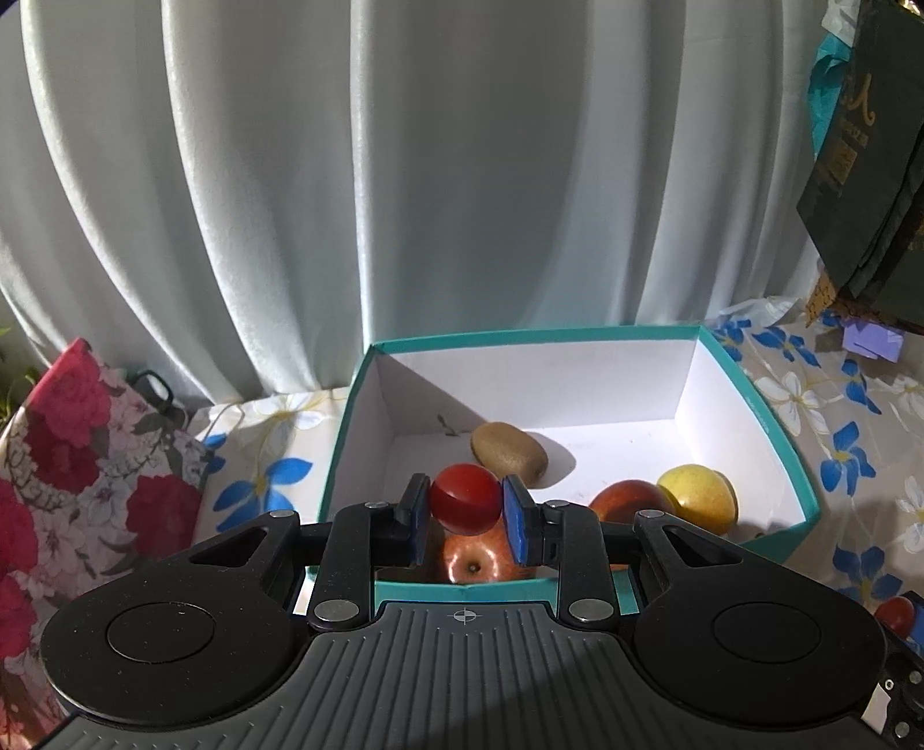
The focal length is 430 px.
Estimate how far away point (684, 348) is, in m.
0.342
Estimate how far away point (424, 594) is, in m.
0.183
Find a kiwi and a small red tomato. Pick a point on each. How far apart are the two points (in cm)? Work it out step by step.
Kiwi: pixel (509, 452), depth: about 33.8 cm
Small red tomato: pixel (465, 499), depth: about 13.7 cm
Offset across the image: about 4.1 cm
Depth offset = 33.8 - 13.7 = 20.1 cm
Total distance = sqrt(offset across the image^2 + depth offset^2) = sqrt(4.1^2 + 20.1^2) = 20.5 cm
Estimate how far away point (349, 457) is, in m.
0.276
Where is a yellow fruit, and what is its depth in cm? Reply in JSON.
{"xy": [699, 497], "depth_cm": 26.3}
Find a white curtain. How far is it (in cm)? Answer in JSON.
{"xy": [403, 172], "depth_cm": 33.9}
